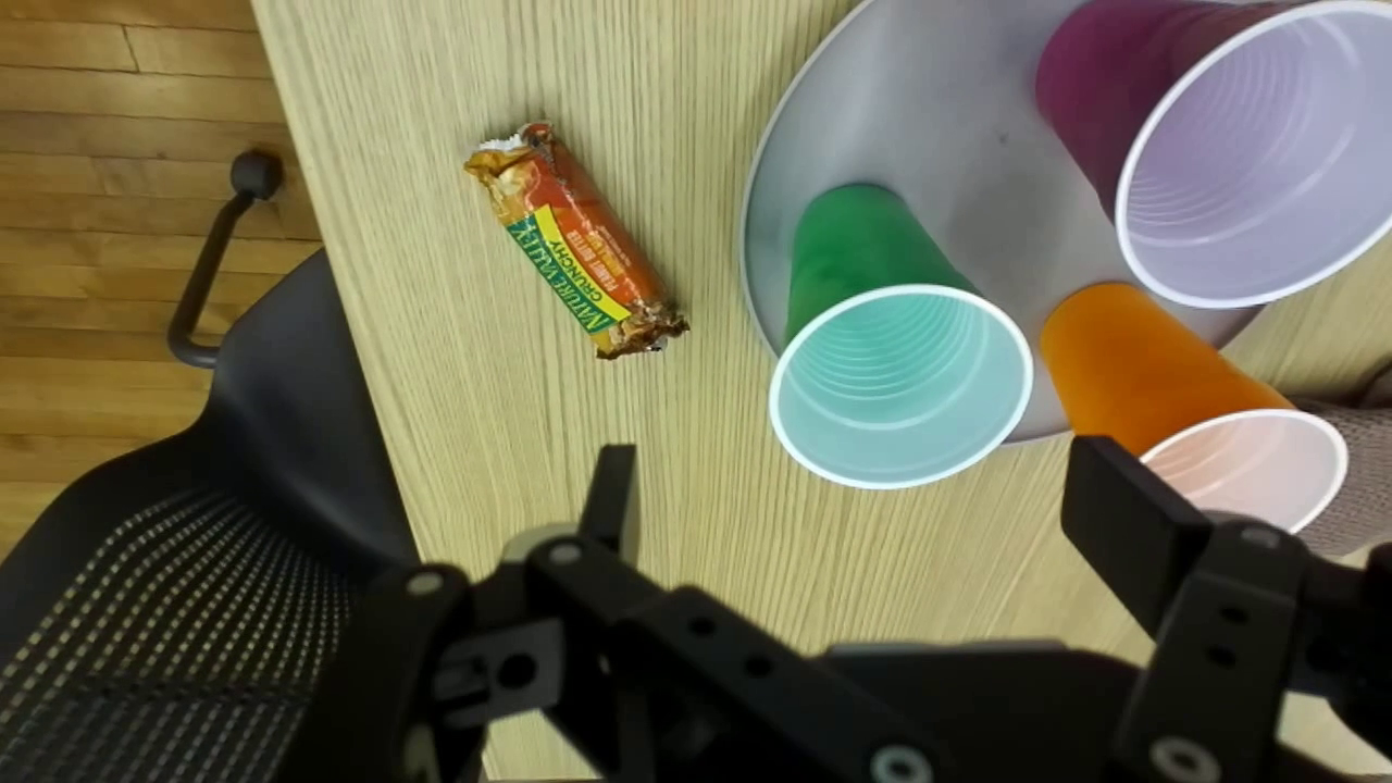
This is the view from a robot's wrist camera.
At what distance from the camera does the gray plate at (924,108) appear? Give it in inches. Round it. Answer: 13 in
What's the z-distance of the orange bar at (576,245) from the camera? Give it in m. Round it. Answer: 0.35 m
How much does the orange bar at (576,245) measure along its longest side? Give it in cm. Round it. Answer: 11 cm
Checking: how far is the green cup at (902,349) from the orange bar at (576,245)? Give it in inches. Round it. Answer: 6 in
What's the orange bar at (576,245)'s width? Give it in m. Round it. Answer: 0.04 m
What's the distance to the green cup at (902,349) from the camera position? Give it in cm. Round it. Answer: 34 cm
